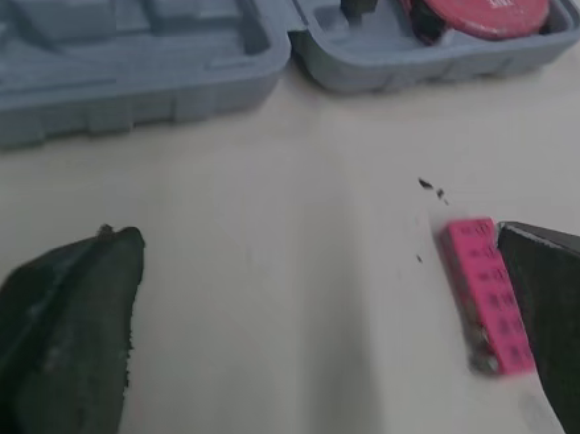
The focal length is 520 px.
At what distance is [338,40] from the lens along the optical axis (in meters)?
0.20

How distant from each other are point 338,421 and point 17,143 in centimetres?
12.1

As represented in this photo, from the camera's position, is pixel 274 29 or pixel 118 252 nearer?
pixel 118 252

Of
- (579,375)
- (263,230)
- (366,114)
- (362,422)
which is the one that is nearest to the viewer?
(579,375)

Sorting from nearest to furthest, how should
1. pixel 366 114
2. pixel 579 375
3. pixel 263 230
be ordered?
pixel 579 375, pixel 263 230, pixel 366 114

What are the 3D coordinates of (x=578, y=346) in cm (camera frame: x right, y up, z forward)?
(4.1, -1.9, 7.5)

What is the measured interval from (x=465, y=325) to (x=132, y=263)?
4.31 inches

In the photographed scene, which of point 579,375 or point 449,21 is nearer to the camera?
point 579,375

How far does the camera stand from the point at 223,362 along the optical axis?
0.14 metres

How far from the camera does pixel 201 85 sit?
0.15 meters

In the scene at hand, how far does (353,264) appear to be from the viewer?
0.16 metres

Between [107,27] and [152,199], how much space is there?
61 mm

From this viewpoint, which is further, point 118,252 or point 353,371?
point 353,371

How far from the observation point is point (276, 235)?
0.534ft

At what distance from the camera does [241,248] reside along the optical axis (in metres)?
0.16

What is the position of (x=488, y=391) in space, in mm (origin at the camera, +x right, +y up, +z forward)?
(58, -51, 154)

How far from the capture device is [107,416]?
0.253ft

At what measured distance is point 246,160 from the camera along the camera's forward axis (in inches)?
6.79

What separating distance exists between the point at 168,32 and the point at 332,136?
0.220 feet

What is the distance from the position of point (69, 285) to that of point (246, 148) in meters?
0.11

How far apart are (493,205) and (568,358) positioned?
0.12m

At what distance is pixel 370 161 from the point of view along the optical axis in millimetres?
184

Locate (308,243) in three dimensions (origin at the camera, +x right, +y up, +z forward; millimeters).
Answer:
(6, -8, 164)
